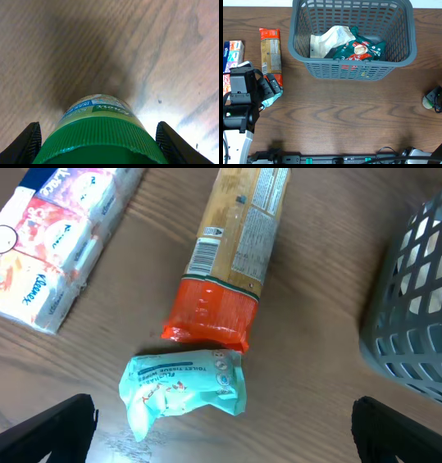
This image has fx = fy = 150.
> Could you estimate how far point <207, 20> is from the camera?
13.0 centimetres from the camera.
> For this image, is point <190, 121> less than 9.2 centimetres away from the camera? (Y/N)
N
> distance camera point <66, 36>
13.4 centimetres, roughly.
> Give me the depth of point <193, 93>.
I'd estimate 13.4 centimetres.
> Next, the distance between point <18, 90> and point <207, 20>.
About 18.3 centimetres.
